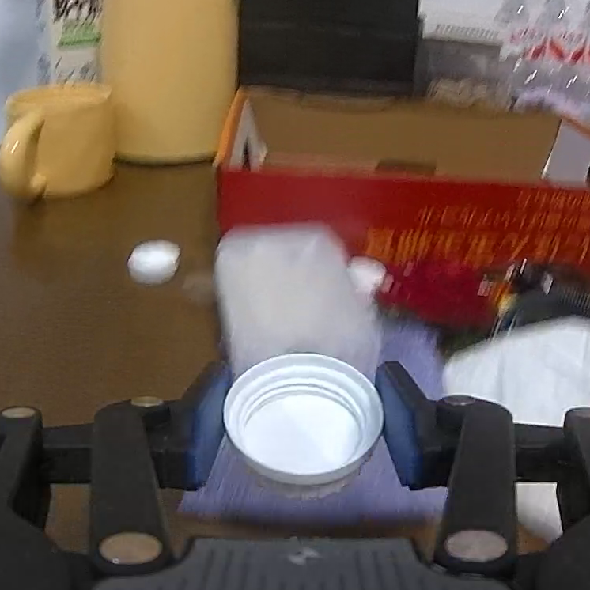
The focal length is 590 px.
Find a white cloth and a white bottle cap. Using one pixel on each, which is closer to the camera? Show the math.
White cloth: pixel (553, 368), depth ≈ 21.8 cm
White bottle cap: pixel (153, 264), depth ≈ 35.4 cm
Comparison: 21.8 < 35.4
Closer: white cloth
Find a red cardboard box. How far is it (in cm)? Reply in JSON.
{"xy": [412, 179], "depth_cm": 33.8}
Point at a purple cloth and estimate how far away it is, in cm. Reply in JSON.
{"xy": [232, 493], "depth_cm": 20.1}
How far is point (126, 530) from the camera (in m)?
0.06
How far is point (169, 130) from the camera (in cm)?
54.7
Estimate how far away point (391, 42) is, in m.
0.66
